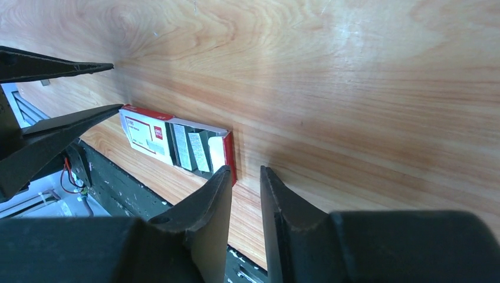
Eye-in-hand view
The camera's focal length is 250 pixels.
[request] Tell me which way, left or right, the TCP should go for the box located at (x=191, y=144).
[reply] Left
